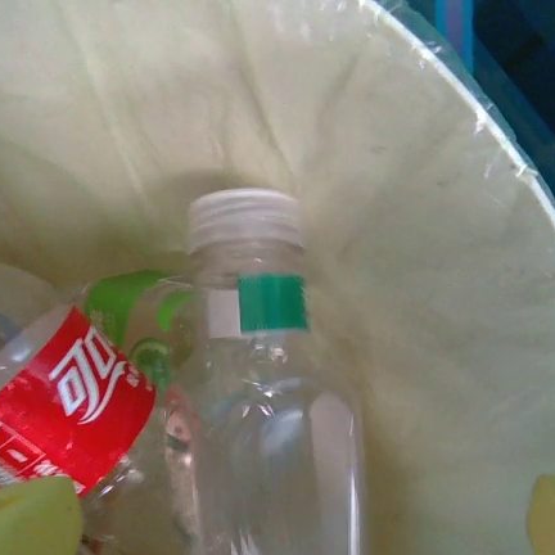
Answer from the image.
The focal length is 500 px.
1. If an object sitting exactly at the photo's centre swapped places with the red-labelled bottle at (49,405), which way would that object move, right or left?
left
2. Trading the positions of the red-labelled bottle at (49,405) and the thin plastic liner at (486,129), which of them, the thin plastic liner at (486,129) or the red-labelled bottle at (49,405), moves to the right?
the red-labelled bottle
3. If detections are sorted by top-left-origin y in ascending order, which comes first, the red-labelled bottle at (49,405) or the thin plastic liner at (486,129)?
the thin plastic liner
